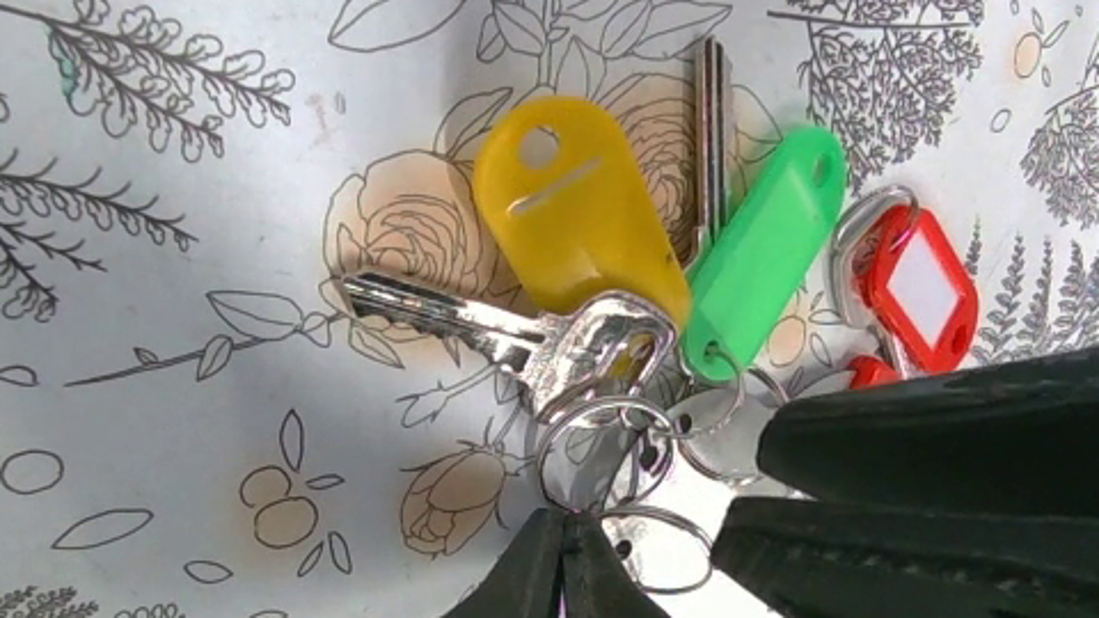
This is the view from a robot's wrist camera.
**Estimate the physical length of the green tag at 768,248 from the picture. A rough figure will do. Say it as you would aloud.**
five centimetres

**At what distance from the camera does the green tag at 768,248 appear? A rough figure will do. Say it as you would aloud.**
fifteen centimetres

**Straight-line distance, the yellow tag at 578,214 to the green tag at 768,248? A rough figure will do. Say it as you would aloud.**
four centimetres

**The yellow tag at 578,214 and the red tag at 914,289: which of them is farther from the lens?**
the red tag

